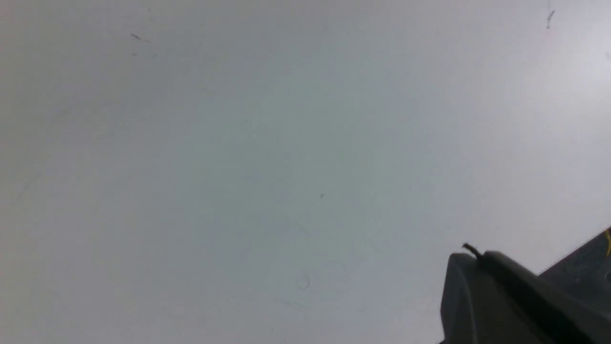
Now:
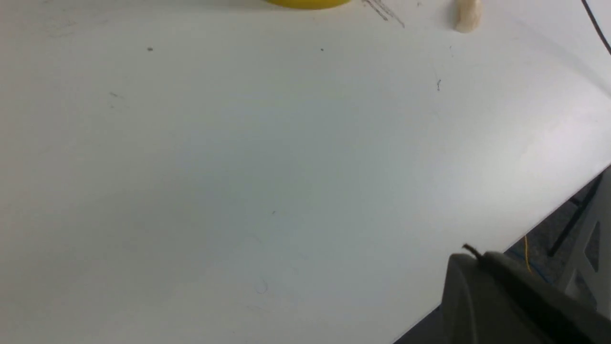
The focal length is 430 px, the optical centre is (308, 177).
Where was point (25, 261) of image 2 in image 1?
[60, 254]
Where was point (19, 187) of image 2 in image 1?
[46, 169]
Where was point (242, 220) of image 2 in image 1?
[287, 212]
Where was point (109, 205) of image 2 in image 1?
[143, 192]
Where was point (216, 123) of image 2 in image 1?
[262, 89]
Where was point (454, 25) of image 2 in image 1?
out of view
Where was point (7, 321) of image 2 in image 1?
[49, 317]
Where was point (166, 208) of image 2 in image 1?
[205, 196]
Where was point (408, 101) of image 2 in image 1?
[499, 57]
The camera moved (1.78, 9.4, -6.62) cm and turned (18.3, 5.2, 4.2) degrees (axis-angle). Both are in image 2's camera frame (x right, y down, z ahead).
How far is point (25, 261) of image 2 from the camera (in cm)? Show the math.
In image 1: (60, 254)
Lens distortion: small
Without the rotation = (60, 254) rotated by (-18.3, -5.2, -4.2) degrees = (-20, 445)
Shift in y = 445 - 261 = 184 px
Pixels from centre = 445 - 177 = 268 px
Depth = (focal length * move down - pixels from centre * move ahead) / shift = (430 * 9.4 - 268 * (-6.62)) / 184 = (4042 - (-1774.16)) / 184 = 5816.16 / 184 = 31.6 cm
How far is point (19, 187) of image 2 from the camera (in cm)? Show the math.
In image 1: (46, 169)
Lens distortion: small
Without the rotation = (46, 169) rotated by (-18.3, -5.2, -4.2) degrees = (-23, 338)
Shift in y = 338 - 187 = 151 px
Pixels from centre = 338 - 177 = 161 px
Depth = (focal length * move down - pixels from centre * move ahead) / shift = (430 * 9.4 - 161 * (-6.62)) / 151 = (4042 - (-1065.82)) / 151 = 5107.82 / 151 = 33.8 cm
